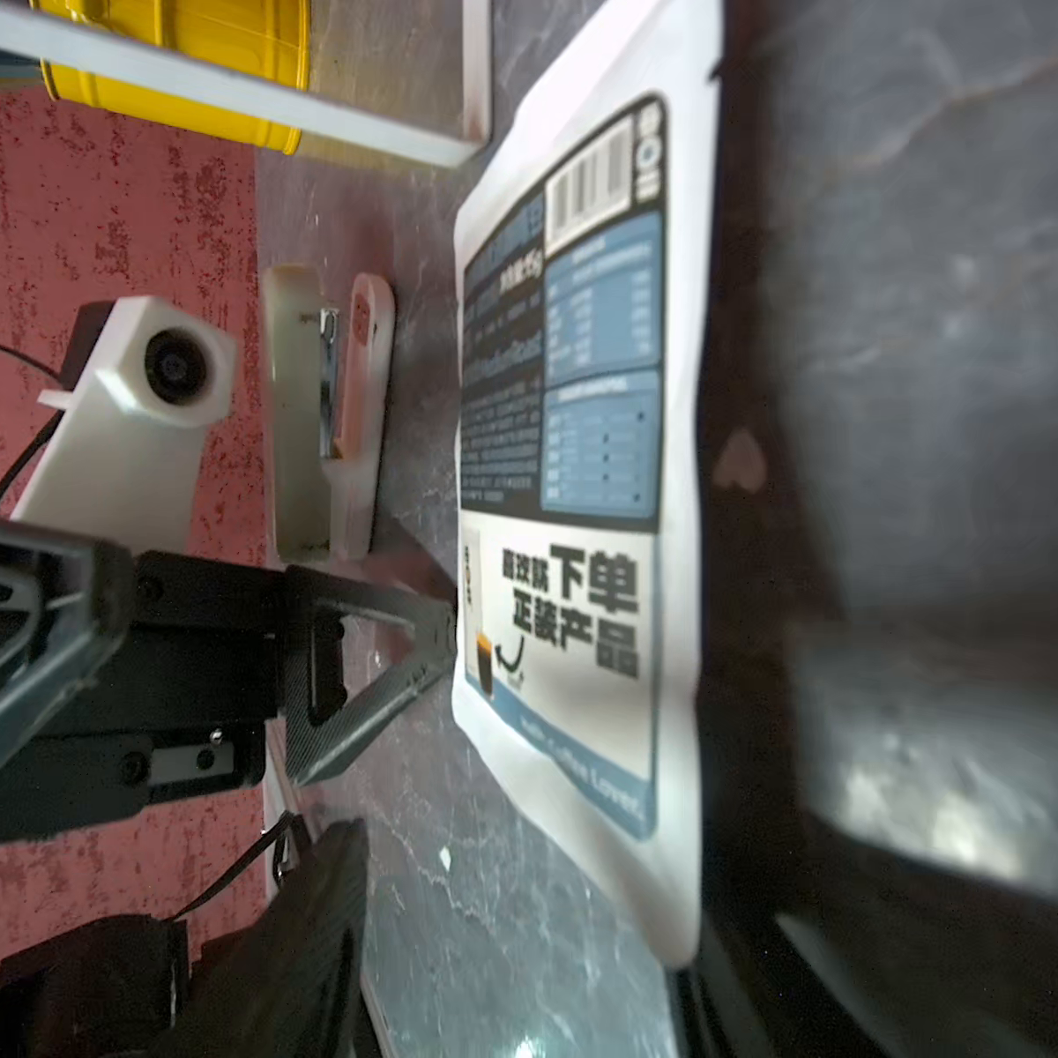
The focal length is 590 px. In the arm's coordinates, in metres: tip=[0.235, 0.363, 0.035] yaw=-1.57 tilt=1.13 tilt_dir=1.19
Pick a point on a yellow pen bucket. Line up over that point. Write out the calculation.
Yellow pen bucket: at (241, 34)
Where the gripper would land: (590, 827)
Gap right in the image ≈ -0.259 m
Gap up in the image ≈ 0.245 m
Image right, in the arm's axes = (cos(yaw), sin(yaw)) = (cos(-1.57), sin(-1.57)) = (0.001, -1.000)
Image up, in the arm's axes = (-sin(yaw), cos(yaw)) = (1.000, 0.001)
Move = gap right × image right + gap up × image up = -0.259 × (0.001, -1.000) + 0.245 × (1.000, 0.001) = (0.245, 0.259) m
Goal = tip + move = (0.235, 0.363) + (0.245, 0.259) = (0.480, 0.622) m
Length of the move = √(0.245² + 0.259²) = 0.357 m
Lined up before moving (within 0.02 m)? 0.357 ≥ 0.02, so no
